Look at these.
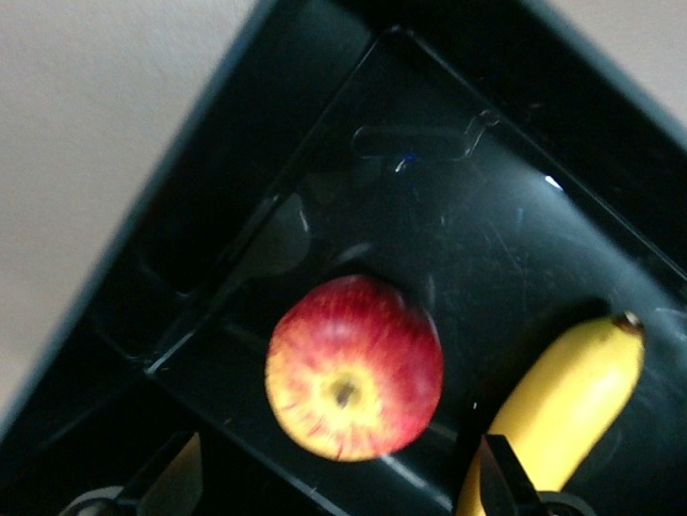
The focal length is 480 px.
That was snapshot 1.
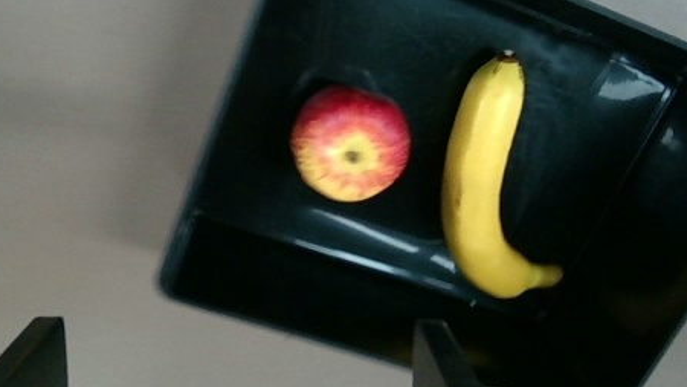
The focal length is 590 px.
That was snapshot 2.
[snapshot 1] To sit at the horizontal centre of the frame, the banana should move left.
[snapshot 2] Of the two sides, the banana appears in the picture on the right.
